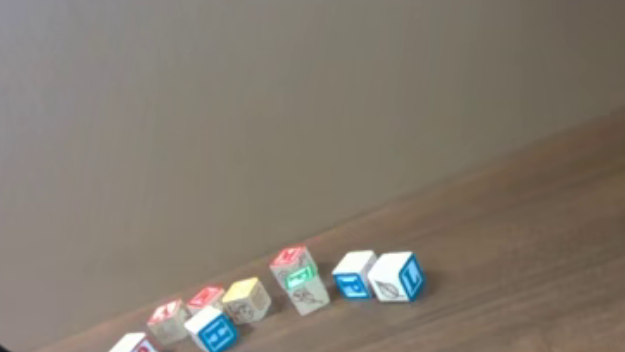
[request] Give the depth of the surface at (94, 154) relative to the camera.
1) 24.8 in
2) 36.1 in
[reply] 1) 24.8 in
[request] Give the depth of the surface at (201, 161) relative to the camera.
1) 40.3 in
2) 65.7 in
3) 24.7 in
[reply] 3) 24.7 in
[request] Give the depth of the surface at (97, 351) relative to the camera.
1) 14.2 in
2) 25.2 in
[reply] 2) 25.2 in
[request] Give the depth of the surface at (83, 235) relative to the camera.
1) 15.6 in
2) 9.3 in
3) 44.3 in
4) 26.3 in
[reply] 4) 26.3 in
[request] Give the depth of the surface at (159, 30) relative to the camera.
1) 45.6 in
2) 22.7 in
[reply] 2) 22.7 in
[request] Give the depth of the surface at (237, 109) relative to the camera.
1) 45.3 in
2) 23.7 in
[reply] 2) 23.7 in
